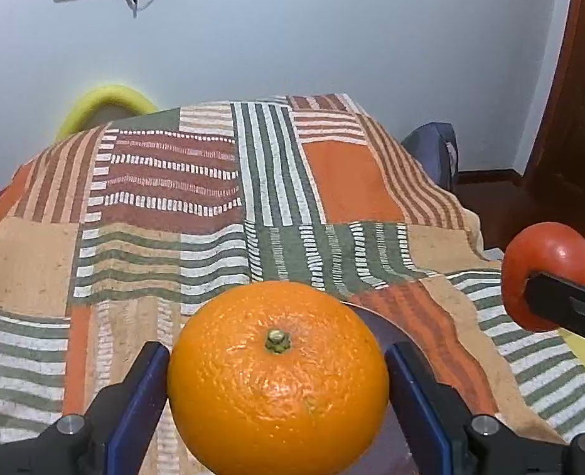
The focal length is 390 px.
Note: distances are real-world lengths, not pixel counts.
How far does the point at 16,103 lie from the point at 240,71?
0.763 metres

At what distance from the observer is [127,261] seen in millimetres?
368

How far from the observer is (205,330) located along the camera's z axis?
101 millimetres

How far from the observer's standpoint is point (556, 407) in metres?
0.276

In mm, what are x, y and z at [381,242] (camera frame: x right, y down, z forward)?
(112, 6, 480)

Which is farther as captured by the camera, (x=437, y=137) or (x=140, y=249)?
(x=437, y=137)

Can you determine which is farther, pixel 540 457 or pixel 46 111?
pixel 46 111

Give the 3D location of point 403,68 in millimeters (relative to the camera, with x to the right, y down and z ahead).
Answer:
(449, -682, 1412)

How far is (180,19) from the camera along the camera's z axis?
1.032 meters

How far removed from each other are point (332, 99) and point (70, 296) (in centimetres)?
58.5

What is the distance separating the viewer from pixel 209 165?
0.510 meters

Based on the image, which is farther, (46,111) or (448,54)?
(448,54)

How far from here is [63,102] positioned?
103.5 cm

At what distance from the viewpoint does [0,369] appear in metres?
0.248

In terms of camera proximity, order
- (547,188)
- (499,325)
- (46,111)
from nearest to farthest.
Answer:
(499,325) < (46,111) < (547,188)

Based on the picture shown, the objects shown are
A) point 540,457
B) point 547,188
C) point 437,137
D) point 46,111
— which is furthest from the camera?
point 547,188

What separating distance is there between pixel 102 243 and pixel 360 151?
0.406 metres

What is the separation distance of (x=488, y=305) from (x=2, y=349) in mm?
483

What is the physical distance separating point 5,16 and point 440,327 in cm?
133.6

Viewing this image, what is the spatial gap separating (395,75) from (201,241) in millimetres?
1300

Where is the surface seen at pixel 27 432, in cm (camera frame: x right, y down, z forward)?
(-21.0, 15.4, 22.4)

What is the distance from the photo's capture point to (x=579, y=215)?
163.8 centimetres

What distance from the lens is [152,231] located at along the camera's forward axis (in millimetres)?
408
